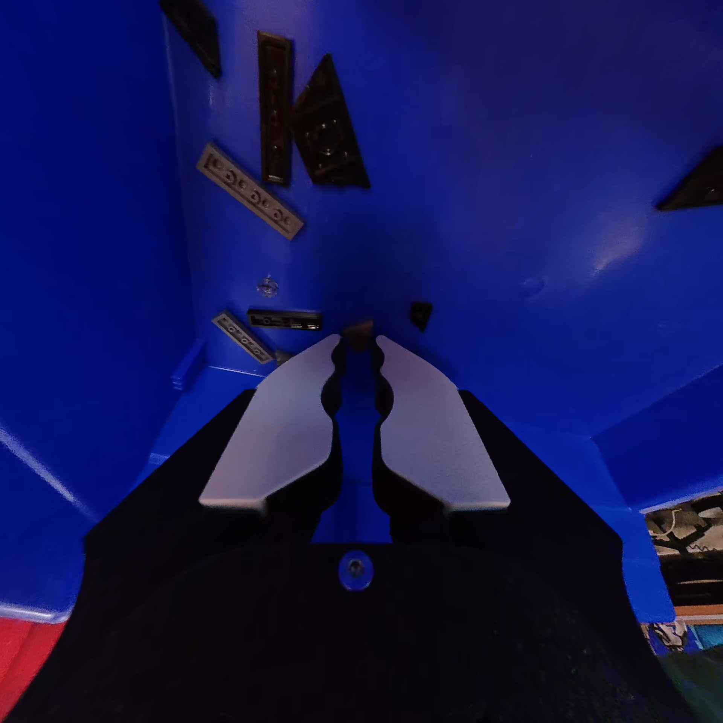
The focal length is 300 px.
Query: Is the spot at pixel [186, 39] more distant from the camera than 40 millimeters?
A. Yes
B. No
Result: A. Yes
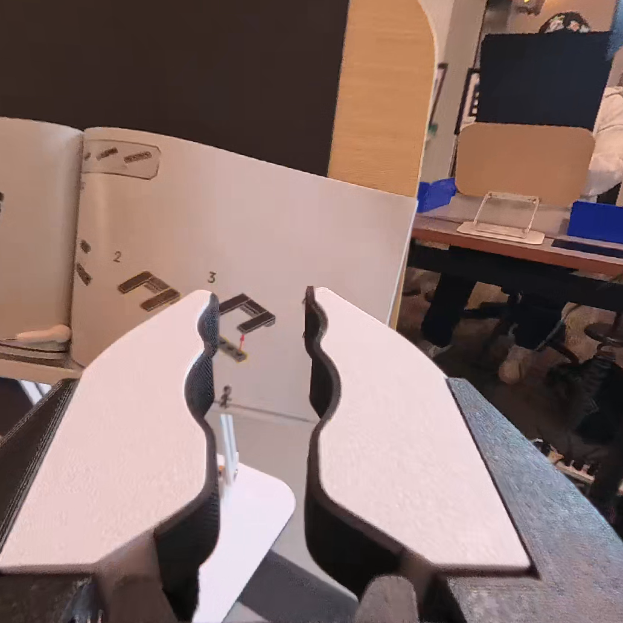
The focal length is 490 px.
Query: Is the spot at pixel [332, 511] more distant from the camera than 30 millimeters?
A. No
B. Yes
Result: B. Yes
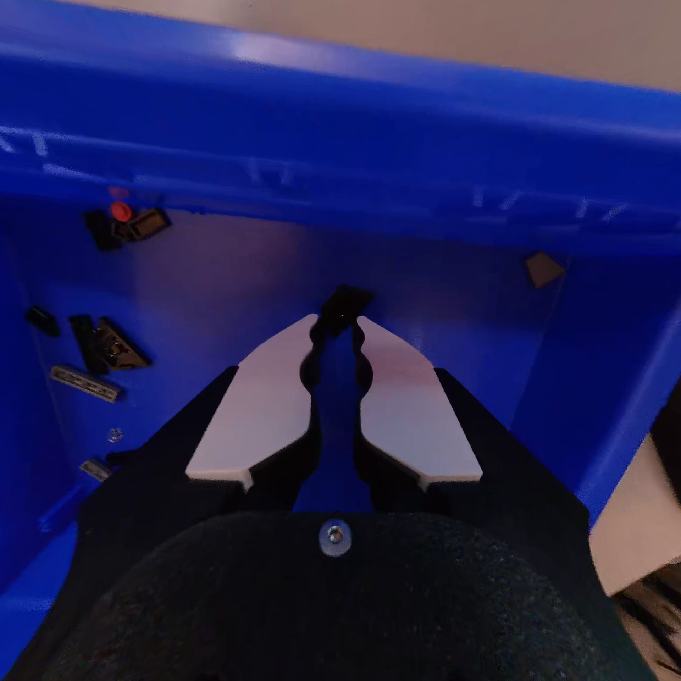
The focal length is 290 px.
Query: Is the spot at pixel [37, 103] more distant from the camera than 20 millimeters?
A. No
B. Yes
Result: B. Yes
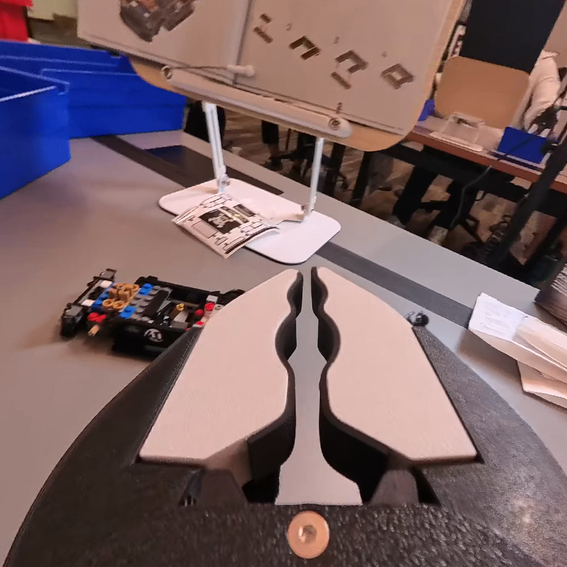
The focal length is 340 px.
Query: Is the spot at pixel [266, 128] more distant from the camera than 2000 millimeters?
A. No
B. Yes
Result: B. Yes
